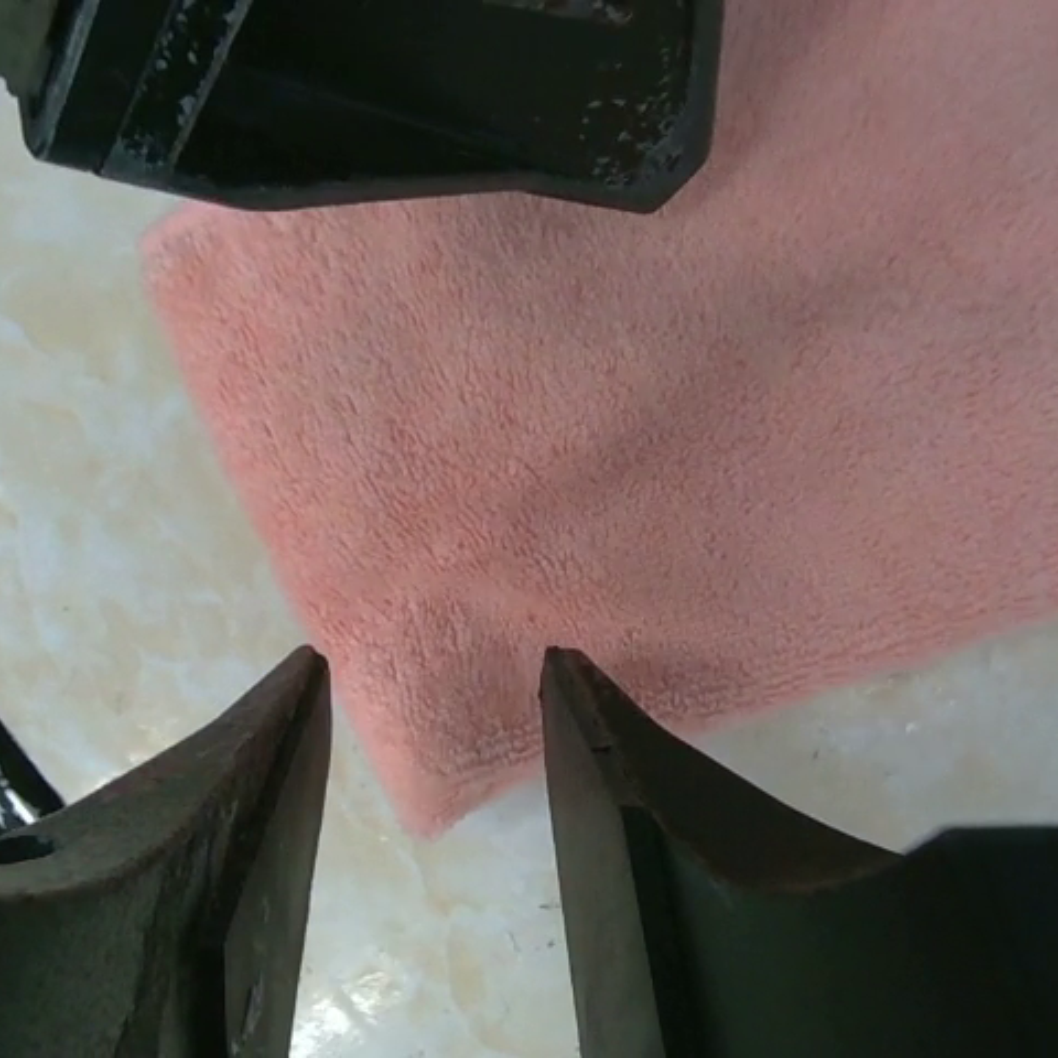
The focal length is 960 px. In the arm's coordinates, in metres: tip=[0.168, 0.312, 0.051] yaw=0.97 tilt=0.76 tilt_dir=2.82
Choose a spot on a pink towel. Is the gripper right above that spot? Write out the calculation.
Pink towel: at (792, 428)
Spot straight below the gripper: (485, 623)
Error right in the image ≈ 0.052 m
Error up in the image ≈ 0.037 m
Image right, in the arm's axes = (cos(yaw), sin(yaw)) = (cos(0.97), sin(0.97)) = (0.565, 0.825)
Image up, in the arm's axes = (-sin(yaw), cos(yaw)) = (-0.825, 0.565)
Move = error right × image right + error up × image up = 0.052 × (0.565, 0.825) + 0.037 × (-0.825, 0.565) = (-0.001, 0.064) m
New position = tip + move = (0.168, 0.312) + (-0.001, 0.064) = (0.167, 0.376) m
Distance to move = √((-0.001)² + 0.064²) = 0.064 m
Lined up (within 0.02 m)? 0.064 ≥ 0.02, so no
